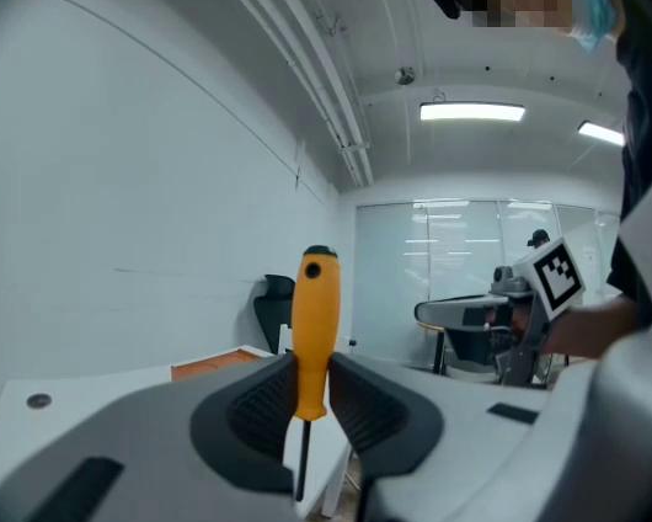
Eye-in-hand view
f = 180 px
Q: At which pixel can you see a screwdriver, and how far away, in cm?
A: 314,317, 10 cm
Q: Distance from the spot at pixel 429,309 to the spot at pixel 331,331 in cm? Number only.
A: 14
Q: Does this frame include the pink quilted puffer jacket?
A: no
